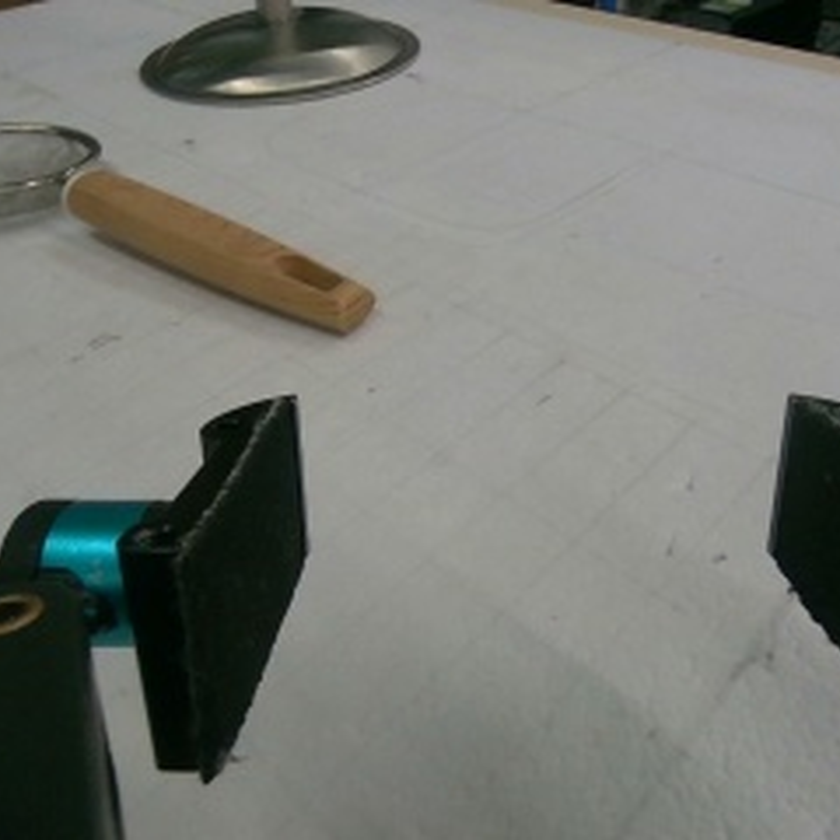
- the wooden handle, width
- 2.0 cm
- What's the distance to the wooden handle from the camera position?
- 21.8 cm
